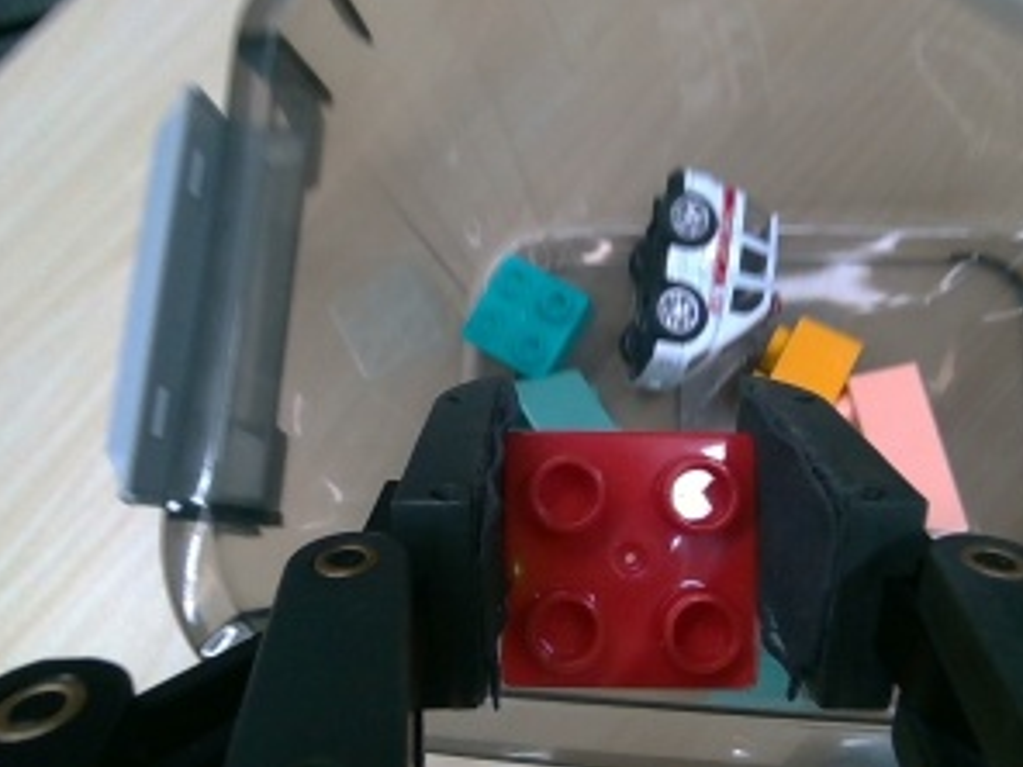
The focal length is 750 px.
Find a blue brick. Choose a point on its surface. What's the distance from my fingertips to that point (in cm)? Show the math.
Where the fingertips would meet: at (623, 454), depth ≈ 11.4 cm
Blue brick: at (530, 312), depth ≈ 22.8 cm
Ahead = object depth - fingertip depth = 22.8 - 11.4 = 11.4 cm
Right of the fingertips ≈ -1.8 cm
Down from the fingertips ≈ -3.5 cm
Straight-line distance = √(ahead² + right² + down²) = √(11.4² + (-1.8)² + (-3.5)²) = 12.1 cm
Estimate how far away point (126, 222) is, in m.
0.30
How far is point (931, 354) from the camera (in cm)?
24.3
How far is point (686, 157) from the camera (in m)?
0.27
